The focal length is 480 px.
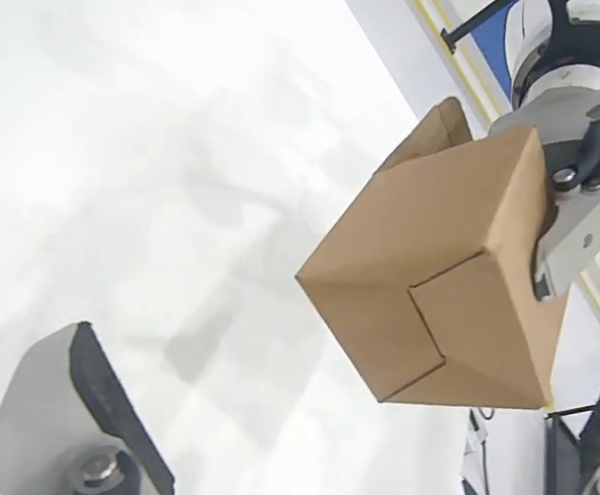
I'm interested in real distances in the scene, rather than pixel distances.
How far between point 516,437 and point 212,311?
1.88 metres

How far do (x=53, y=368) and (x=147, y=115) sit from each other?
28.2 cm

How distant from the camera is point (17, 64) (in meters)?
0.29

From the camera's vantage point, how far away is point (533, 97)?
0.780ft

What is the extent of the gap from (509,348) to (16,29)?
314mm

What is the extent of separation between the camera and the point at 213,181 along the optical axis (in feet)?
1.20

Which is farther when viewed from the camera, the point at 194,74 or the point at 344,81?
the point at 344,81

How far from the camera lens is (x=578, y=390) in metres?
2.40

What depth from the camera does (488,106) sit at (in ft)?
9.97

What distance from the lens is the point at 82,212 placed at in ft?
0.94

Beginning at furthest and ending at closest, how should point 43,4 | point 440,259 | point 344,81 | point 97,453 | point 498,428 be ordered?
point 498,428 → point 344,81 → point 43,4 → point 440,259 → point 97,453

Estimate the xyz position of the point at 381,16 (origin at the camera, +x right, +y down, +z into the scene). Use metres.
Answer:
(0.389, -1.087, 2.403)

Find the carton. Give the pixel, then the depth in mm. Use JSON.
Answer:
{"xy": [441, 283], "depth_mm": 154}

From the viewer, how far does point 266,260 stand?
0.37 meters

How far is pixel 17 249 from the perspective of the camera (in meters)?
0.25

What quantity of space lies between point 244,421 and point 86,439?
0.764ft

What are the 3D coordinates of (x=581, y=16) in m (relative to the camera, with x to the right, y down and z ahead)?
(0.143, -0.119, 0.241)

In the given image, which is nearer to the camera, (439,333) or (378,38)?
(439,333)
